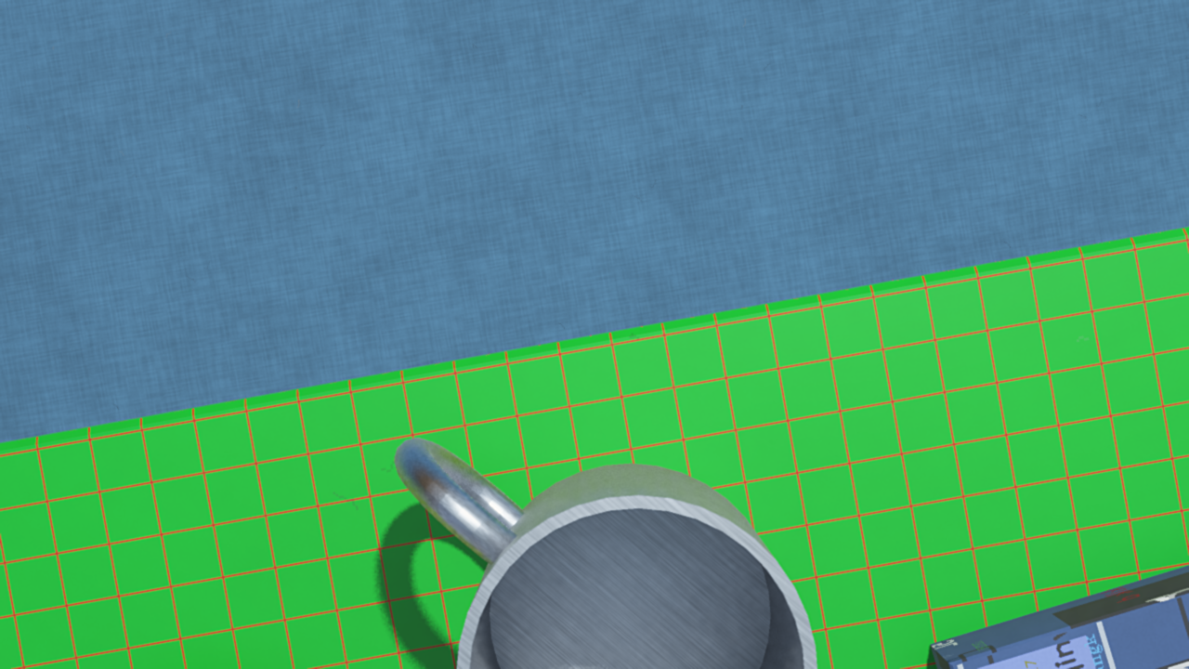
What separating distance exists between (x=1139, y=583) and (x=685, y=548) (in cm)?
12.8

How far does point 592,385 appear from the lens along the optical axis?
672 millimetres

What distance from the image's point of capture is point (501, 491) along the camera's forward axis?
0.646 metres

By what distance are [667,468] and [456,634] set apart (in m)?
0.076

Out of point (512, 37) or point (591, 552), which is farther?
point (512, 37)

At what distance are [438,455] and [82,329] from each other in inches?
40.05

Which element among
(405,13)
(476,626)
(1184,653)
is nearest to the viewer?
(476,626)

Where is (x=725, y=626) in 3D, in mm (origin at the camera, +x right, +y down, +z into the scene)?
(37, 83, 668)

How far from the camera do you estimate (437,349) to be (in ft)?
5.220

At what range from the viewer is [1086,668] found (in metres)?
0.636

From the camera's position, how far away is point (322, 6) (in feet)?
5.211

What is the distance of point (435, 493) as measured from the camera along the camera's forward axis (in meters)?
0.576

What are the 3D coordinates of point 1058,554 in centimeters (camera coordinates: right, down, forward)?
(13.2, 6.3, 67.2)

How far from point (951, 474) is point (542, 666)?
128 mm

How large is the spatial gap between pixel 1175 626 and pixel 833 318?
0.127 meters

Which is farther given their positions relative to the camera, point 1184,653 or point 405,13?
point 405,13

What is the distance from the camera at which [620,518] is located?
668 millimetres

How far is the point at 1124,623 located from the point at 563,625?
15.5 centimetres

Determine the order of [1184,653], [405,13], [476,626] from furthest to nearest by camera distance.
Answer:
[405,13]
[1184,653]
[476,626]

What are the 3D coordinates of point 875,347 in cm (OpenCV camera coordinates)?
(8.0, 0.4, 67.2)

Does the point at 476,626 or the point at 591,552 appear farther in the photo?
the point at 591,552

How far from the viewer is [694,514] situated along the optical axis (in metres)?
0.558

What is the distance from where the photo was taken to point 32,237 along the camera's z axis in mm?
1590
